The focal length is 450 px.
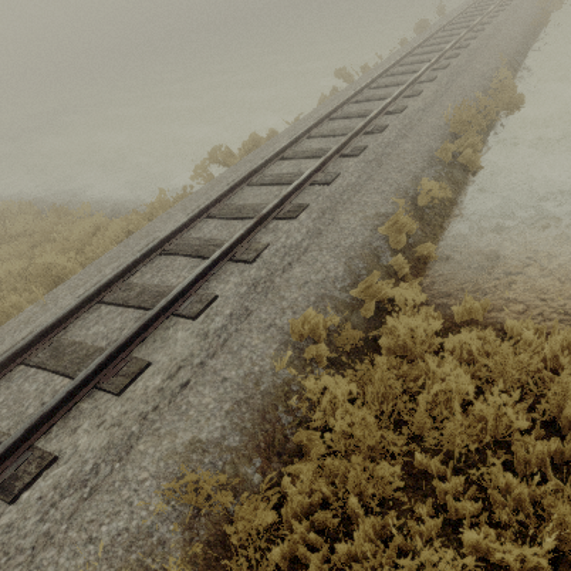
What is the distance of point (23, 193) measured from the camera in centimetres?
1730

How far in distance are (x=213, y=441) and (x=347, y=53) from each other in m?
30.6

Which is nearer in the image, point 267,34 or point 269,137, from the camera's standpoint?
point 269,137

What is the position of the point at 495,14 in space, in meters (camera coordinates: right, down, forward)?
(9.12, -11.65, 20.33)

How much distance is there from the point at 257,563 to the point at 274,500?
60 cm

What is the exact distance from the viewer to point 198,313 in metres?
6.11

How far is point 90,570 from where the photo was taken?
143 inches

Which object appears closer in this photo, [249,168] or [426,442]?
[426,442]

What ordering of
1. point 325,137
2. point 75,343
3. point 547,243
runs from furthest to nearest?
point 325,137 > point 547,243 > point 75,343

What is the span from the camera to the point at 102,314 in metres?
6.81

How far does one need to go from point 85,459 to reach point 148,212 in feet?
23.5

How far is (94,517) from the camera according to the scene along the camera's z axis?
4043 millimetres

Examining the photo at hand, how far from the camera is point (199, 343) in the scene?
18.7 ft

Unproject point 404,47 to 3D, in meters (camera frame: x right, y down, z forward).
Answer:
(5.13, -10.13, 20.18)

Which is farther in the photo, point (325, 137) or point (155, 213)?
point (325, 137)

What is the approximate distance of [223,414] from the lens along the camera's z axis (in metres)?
4.76

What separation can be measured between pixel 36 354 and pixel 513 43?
18333 millimetres

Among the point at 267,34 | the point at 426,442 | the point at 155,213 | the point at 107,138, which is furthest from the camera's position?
the point at 267,34

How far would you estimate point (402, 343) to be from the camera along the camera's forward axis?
5.38m

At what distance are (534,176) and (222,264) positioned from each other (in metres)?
6.58

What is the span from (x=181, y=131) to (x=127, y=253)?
13699 millimetres

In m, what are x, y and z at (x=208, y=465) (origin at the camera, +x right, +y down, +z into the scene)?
(-0.74, 1.74, 4.30)
